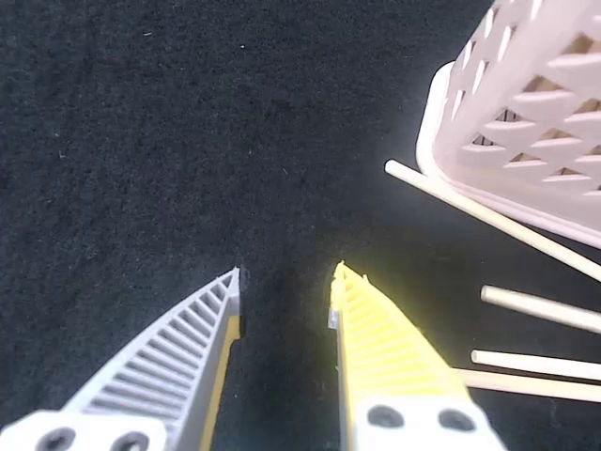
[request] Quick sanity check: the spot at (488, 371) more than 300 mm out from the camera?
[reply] No
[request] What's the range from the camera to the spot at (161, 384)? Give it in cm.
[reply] 8.6
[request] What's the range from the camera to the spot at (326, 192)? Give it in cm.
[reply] 17.6
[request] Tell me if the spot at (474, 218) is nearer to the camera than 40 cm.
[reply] Yes
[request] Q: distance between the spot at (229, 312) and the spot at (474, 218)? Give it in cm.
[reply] 11.8
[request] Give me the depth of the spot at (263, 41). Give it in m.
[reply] 0.199
